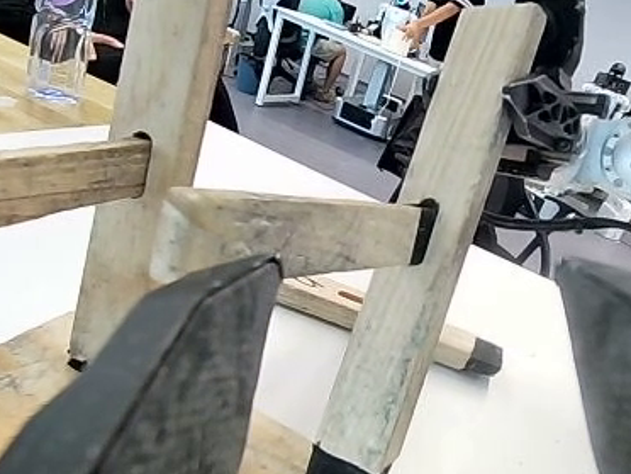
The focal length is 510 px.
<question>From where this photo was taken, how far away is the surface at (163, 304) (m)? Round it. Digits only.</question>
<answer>0.07</answer>
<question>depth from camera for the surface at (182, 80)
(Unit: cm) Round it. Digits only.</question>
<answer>23</answer>
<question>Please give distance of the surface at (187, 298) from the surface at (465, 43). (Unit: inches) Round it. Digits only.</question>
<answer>7</answer>
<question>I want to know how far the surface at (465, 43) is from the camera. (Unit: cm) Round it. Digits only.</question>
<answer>21</answer>
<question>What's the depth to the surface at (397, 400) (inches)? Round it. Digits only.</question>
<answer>9</answer>
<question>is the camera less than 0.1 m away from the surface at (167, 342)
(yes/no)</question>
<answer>yes</answer>
